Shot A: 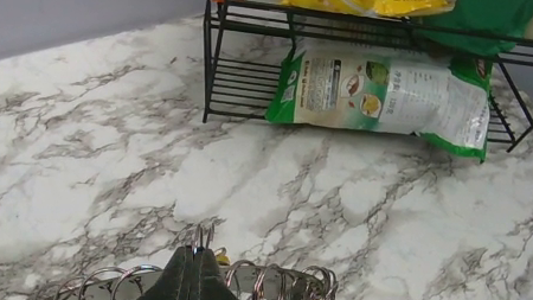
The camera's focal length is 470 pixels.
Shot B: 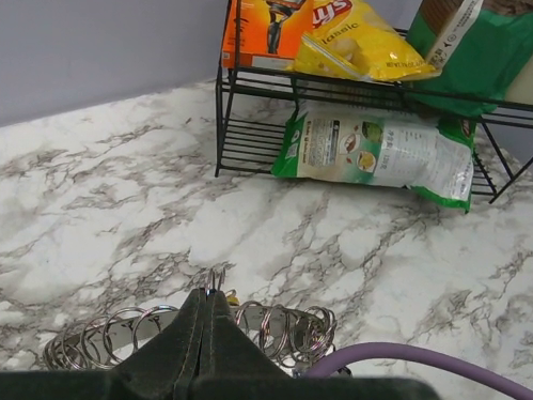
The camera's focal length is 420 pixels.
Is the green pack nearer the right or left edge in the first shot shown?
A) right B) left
A)
